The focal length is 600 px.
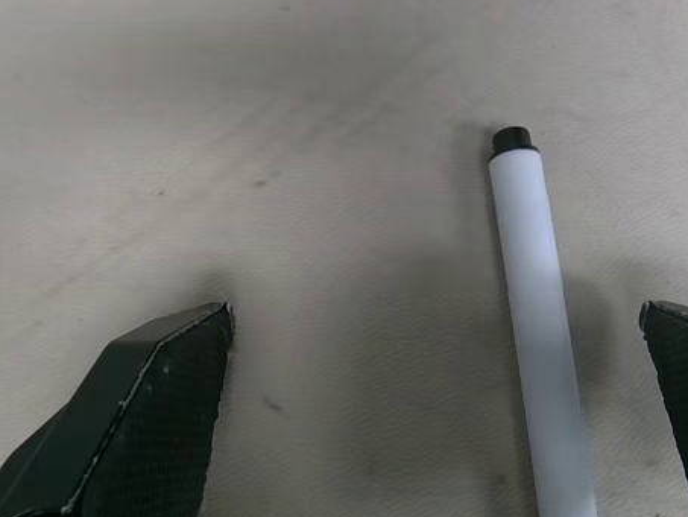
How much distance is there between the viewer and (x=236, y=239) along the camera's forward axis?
109mm

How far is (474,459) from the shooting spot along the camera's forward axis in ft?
0.32

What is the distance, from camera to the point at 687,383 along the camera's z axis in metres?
0.08

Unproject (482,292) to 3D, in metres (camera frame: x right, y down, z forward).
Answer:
(0.025, 0.006, 0.105)

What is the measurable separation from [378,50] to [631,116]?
2.04 inches

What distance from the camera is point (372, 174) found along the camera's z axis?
0.369ft

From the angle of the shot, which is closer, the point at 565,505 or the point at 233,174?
the point at 565,505

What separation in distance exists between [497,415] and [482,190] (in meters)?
0.04

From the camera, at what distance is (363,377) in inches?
4.02

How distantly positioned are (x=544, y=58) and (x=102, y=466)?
106 millimetres

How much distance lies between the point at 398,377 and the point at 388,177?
0.122 feet

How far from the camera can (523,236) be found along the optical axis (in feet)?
0.32

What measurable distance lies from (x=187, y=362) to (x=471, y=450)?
0.05 meters

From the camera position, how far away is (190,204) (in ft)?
0.37

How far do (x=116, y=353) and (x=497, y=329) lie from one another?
6.1cm

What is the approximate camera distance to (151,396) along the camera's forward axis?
72 millimetres

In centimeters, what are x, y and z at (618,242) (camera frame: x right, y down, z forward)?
(5.1, -0.3, 10.8)

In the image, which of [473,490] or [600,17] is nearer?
[473,490]

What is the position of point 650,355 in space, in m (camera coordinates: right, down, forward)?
(0.050, 0.016, 0.094)

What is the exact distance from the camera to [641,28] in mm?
121

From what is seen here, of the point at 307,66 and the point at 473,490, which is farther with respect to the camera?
the point at 307,66
